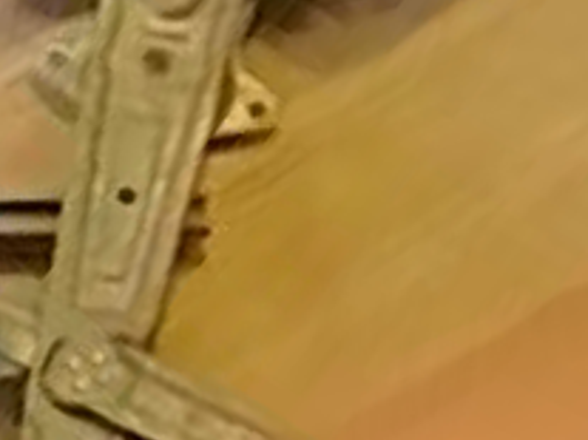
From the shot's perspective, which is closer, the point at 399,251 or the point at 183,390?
the point at 183,390

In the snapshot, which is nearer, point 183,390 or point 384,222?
point 183,390

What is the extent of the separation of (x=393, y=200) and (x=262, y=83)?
7.4 cm

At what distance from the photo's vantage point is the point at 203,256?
790mm

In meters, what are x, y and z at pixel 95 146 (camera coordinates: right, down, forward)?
(-0.081, -0.030, 0.799)

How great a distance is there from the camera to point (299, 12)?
85.0 cm

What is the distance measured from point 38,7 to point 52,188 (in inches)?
3.89

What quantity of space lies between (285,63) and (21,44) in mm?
114

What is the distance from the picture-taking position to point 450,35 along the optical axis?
0.87 meters

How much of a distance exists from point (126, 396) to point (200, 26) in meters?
0.17

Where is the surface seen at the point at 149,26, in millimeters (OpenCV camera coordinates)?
(-61, -81, 822)

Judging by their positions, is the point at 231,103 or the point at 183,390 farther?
the point at 231,103

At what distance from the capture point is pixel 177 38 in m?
0.82

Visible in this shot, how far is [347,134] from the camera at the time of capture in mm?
834

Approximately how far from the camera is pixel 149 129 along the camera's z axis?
31.35 inches

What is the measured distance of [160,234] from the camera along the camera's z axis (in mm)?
771

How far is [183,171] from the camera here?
789 mm

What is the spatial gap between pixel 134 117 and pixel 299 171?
0.08 meters

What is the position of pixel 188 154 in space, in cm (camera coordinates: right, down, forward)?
(-4.2, -2.6, 79.5)

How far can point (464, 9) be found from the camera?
87.4 centimetres

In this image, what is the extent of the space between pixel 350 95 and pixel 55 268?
152mm
